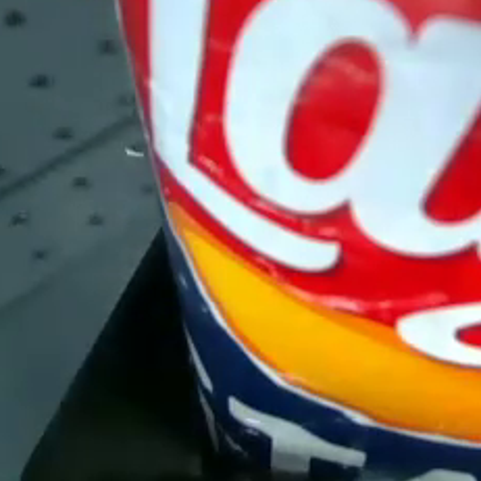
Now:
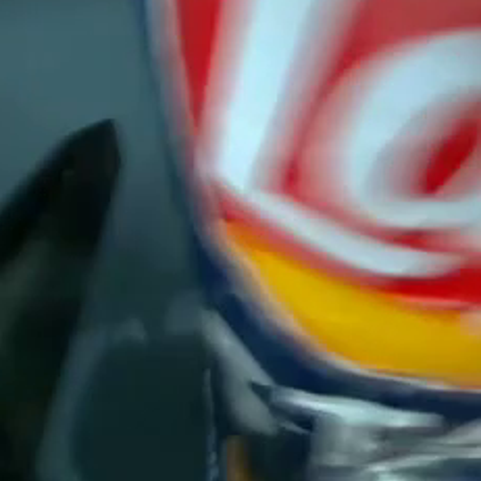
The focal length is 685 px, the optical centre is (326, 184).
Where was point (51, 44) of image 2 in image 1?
[15, 428]
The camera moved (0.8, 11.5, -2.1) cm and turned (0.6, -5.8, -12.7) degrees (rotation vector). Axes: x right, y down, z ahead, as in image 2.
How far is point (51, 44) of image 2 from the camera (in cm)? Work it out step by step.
In image 1: (15, 428)
Lens distortion: small
Without the rotation = (15, 428) rotated by (-0.6, 5.8, 12.7) degrees = (50, 361)
Shift in y = 361 - 44 = 317 px
Pixels from centre = 361 - 184 = 177 px
Depth = (focal length * move down - pixels from centre * move ahead) / shift = (685 * 11.5 - 177 * (-2.1)) / 317 = (7877.5 - (-371.7)) / 317 = 8249.2 / 317 = 26.0 cm
